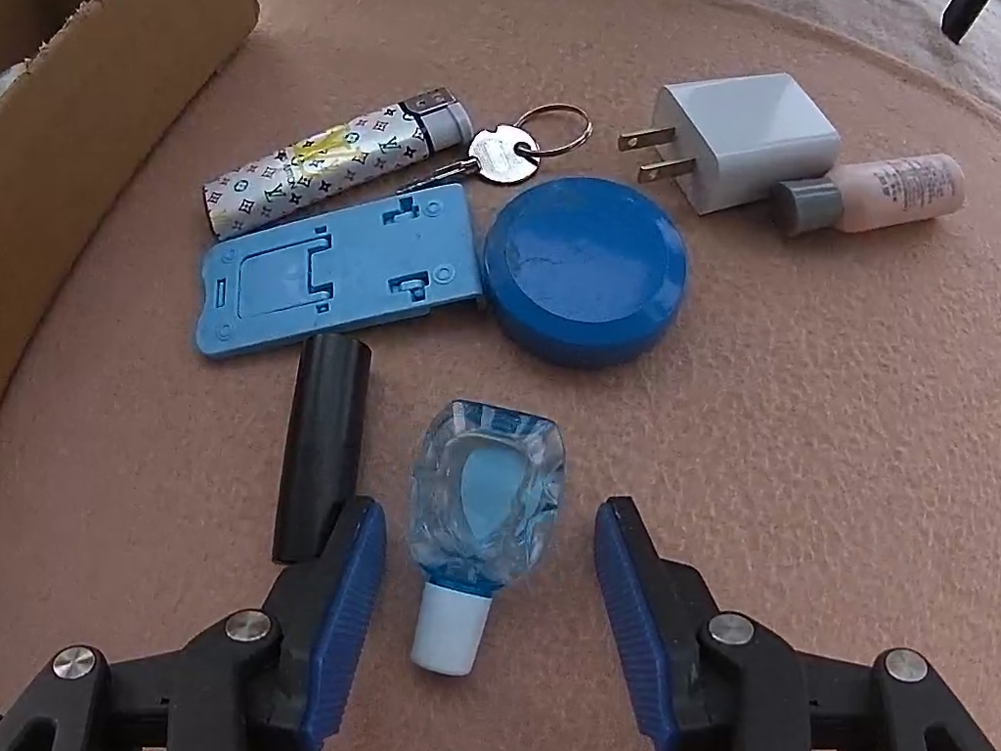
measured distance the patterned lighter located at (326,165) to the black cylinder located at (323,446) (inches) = 3.3
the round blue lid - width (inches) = 1.9
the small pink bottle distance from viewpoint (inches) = 5.6
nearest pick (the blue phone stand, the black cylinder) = black cylinder
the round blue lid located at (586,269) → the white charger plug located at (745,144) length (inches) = 2.3
